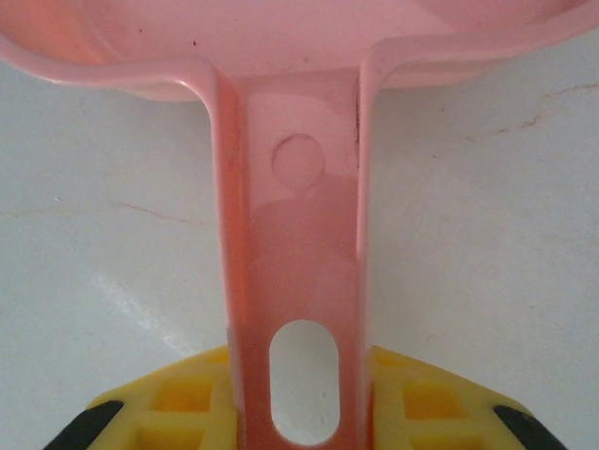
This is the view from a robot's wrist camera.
Which object lies further away from the lens, point (55,104) or the pink dustpan at (293,274)?
Probably point (55,104).

Depth of point (403,347) from the viewer? Round it.
That's 12 cm.

Point (498,276) further away than point (152,434)? Yes or no?
Yes

